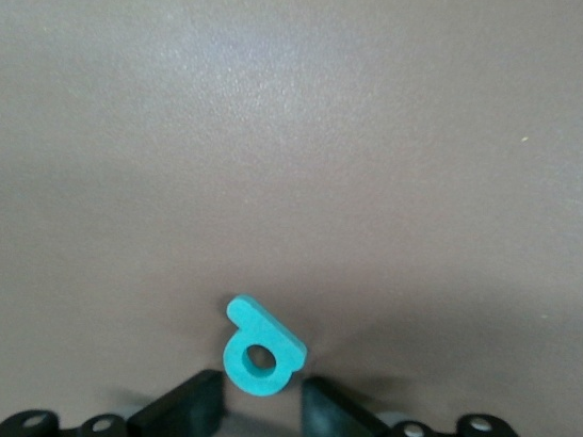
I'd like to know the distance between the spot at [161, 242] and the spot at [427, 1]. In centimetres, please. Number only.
11.8
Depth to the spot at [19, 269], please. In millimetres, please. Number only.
151
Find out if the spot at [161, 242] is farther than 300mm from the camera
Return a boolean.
False
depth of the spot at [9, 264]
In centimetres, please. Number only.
15.1
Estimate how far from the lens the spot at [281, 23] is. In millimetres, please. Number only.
138
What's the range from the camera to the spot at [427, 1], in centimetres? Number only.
13.2
